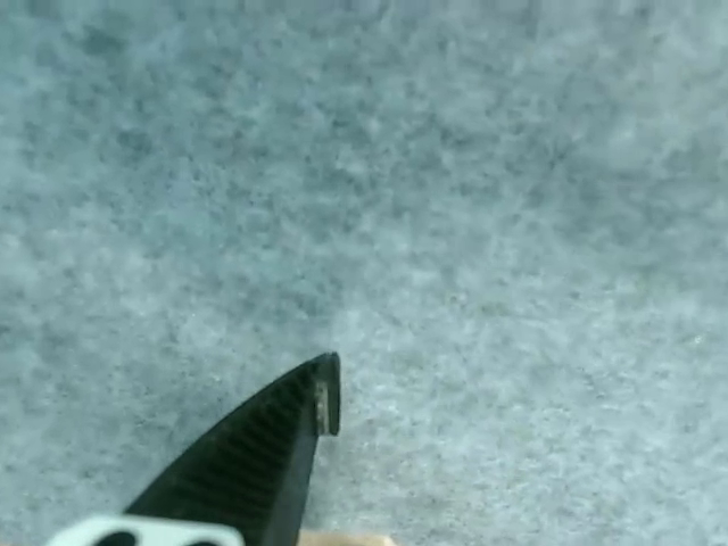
How far does pixel (625, 187) lie from the point of view of this shot?
(A) 11.2 cm (B) 34.3 cm (C) 16.2 cm (D) 23.6 cm
A
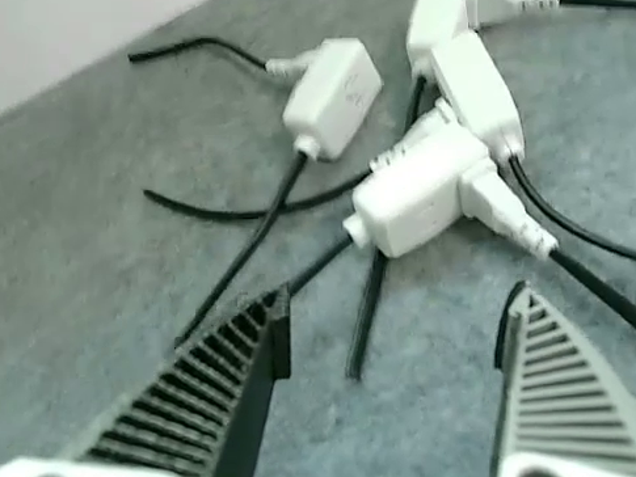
How far does pixel (125, 169) lie from the point of view of this shot?
(A) 48.6 cm (B) 31.4 cm
B
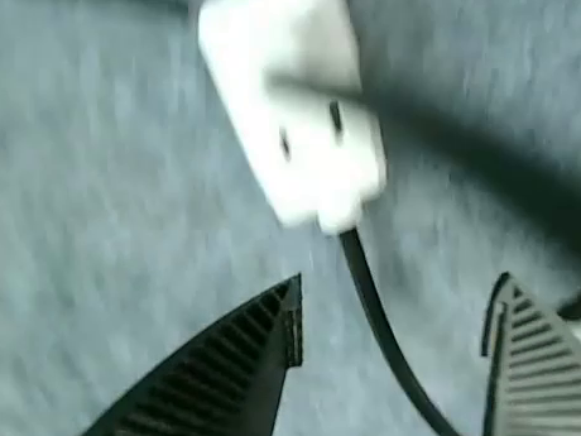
How far does pixel (168, 61) lie from the point of view of this shot?
(A) 6.9 cm (B) 14.1 cm (C) 59.3 cm (D) 28.9 cm
B
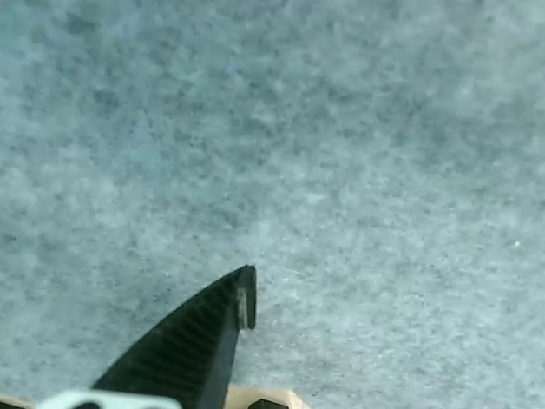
How far does pixel (273, 46) lie from the point of view of this shot?
(A) 5.2 cm (B) 10.8 cm (C) 2.5 cm
B
